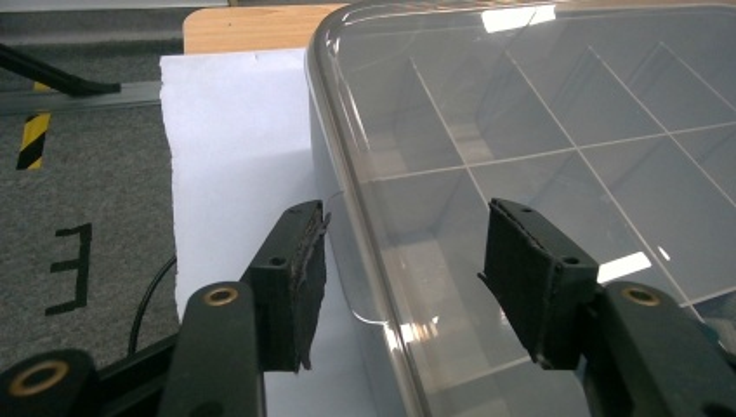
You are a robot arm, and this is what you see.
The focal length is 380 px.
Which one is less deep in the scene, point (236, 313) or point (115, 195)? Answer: point (236, 313)
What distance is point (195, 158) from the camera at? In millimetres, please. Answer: 219
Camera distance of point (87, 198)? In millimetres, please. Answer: 874
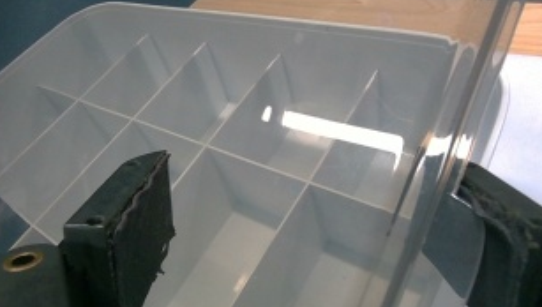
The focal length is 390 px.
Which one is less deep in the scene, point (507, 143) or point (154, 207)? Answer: point (154, 207)
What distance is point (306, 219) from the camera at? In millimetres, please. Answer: 172
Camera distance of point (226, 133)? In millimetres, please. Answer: 207
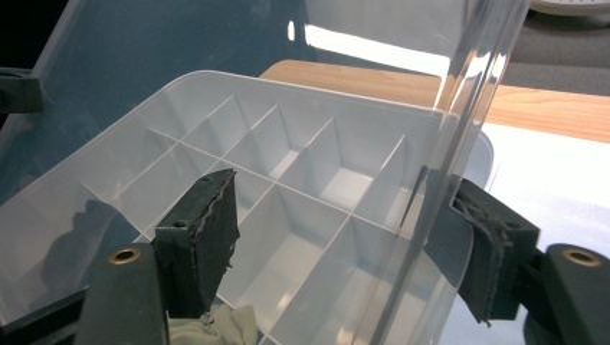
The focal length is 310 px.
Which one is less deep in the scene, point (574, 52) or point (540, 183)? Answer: point (540, 183)
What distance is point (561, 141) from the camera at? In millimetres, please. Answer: 249
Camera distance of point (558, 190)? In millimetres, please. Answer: 222
